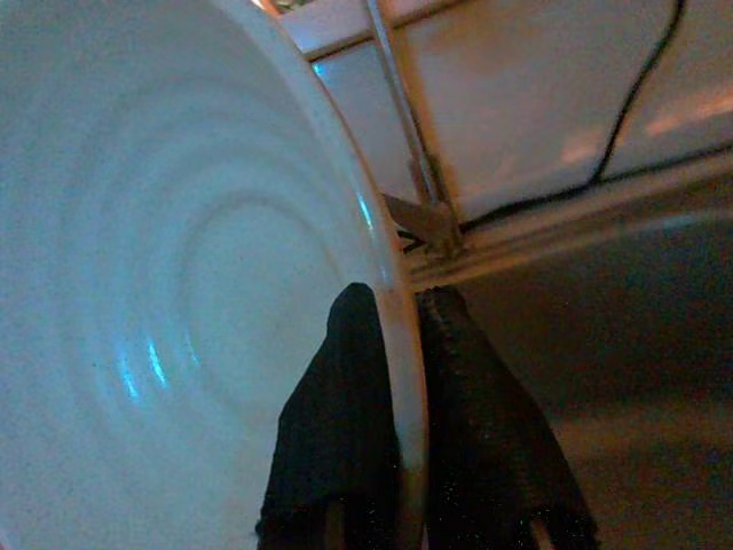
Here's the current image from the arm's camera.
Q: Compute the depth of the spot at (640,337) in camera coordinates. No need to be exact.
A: The camera is 35 centimetres from the spot at (640,337).
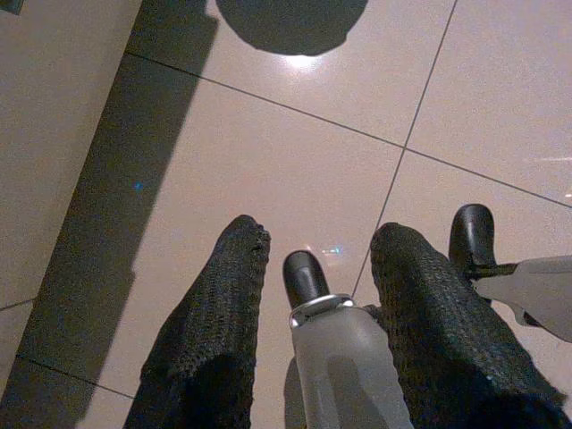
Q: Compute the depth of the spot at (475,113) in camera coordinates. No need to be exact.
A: The camera is 65 centimetres from the spot at (475,113).
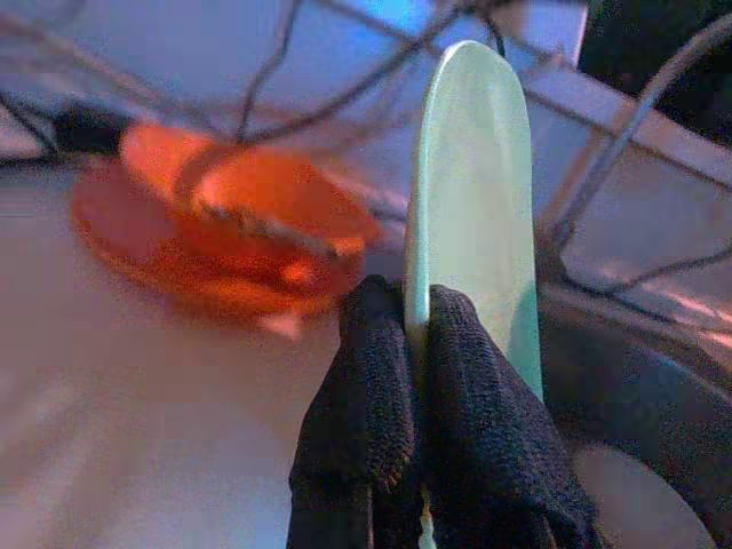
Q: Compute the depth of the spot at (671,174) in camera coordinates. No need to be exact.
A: The camera is 56 centimetres from the spot at (671,174).
